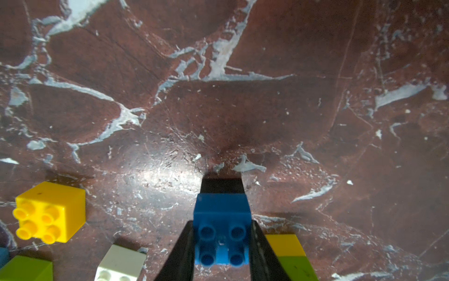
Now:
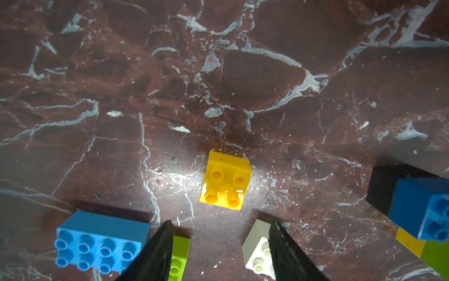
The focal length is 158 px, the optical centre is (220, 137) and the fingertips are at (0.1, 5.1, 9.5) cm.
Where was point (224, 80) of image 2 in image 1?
[37, 114]
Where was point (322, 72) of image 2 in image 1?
[137, 106]
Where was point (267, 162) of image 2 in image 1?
[107, 192]
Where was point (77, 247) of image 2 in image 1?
out of view
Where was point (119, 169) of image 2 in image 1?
out of view
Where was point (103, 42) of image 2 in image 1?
out of view
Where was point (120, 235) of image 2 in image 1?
out of view
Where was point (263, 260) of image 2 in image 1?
out of view
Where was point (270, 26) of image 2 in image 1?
[68, 60]
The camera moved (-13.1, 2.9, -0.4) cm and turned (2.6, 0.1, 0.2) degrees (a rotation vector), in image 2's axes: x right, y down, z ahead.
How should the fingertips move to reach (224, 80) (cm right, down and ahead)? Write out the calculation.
Same point in image 1: (37, 114)
Lens distortion: small
Without the rotation = (37, 114) rotated by (-2.6, -0.1, -0.2) degrees = (37, 122)
Parallax in x = 37 − 224 = -187 px
Pixels from centre = 37 − 220 = -183 px
Depth = (focal length × move right − pixels from centre × move ahead) ÷ parallax = (158 × (-13.1) − (-183) × (-0.4)) ÷ (-187) = (-2069.8 − 73.2) ÷ (-187) = -2143 ÷ (-187) = 11.5 cm
Right of the camera ≈ 0.3 cm
Down from the camera ≈ -3.8 cm
Offset = (right, down, depth) − fingertips = (0.3, -3.8, 11.5) − (0.1, 5.1, 9.5) = (0.2, -8.9, 2.0) cm
Is that point where the fingertips would close? no
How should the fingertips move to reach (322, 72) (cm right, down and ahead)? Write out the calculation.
Same point in image 1: (137, 106)
Lens distortion: small
Without the rotation = (137, 106) rotated by (-2.6, -0.1, -0.2) degrees = (137, 114)
Parallax in x = 137 − 322 = -185 px
Pixels from centre = 137 − 220 = -83 px
Depth = (focal length × move right − pixels from centre × move ahead) ÷ parallax = (158 × (-13.1) − (-83) × (-0.4)) ÷ (-185) = (-2069.8 − 33.2) ÷ (-185) = -2103 ÷ (-185) = 11.4 cm
Right of the camera ≈ 7.4 cm
Down from the camera ≈ -4.4 cm
Offset = (right, down, depth) − fingertips = (7.4, -4.4, 11.4) − (0.1, 5.1, 9.5) = (7.3, -9.5, 1.9) cm
Is that point where the fingertips would close? no
